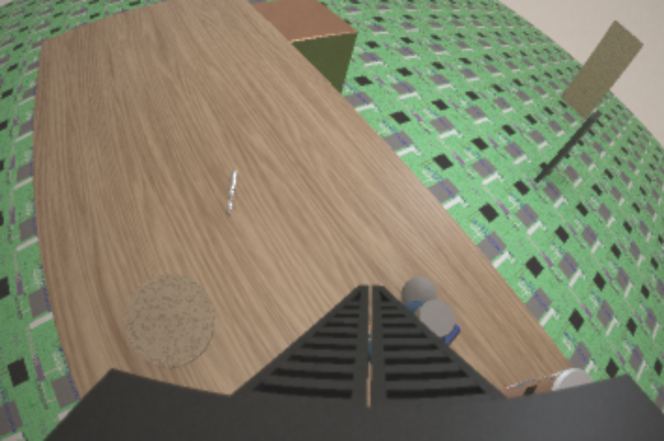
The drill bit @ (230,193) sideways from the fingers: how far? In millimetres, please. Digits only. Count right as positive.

-170

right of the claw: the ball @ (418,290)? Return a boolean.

True

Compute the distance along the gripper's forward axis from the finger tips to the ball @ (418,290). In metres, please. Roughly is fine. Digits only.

0.22

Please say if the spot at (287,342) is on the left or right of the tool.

left

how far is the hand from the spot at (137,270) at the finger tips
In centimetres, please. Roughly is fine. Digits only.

32

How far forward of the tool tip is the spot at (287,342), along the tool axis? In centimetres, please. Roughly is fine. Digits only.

17

